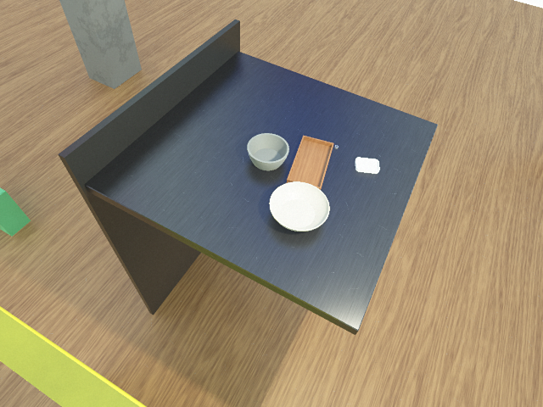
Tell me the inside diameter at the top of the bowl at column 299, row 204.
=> 14.2 cm
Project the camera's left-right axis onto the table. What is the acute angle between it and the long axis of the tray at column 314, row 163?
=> 73°
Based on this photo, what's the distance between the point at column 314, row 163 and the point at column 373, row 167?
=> 16.9 cm
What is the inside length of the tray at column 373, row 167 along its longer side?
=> 6.2 cm
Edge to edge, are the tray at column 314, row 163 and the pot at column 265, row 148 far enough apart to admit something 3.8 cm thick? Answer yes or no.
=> no
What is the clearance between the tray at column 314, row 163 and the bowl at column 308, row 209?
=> 2.4 cm
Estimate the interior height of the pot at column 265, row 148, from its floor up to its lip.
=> 4.2 cm
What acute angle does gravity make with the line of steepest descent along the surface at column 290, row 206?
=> 90°
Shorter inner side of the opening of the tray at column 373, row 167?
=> 4.3 cm
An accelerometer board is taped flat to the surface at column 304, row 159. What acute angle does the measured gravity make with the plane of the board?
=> 90°
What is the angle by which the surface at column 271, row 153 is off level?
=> 2°
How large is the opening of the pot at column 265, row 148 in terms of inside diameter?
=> 10.4 cm
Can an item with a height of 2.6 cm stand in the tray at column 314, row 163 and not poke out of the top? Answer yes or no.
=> no
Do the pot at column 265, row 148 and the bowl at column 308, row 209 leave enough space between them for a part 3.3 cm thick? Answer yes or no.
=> yes
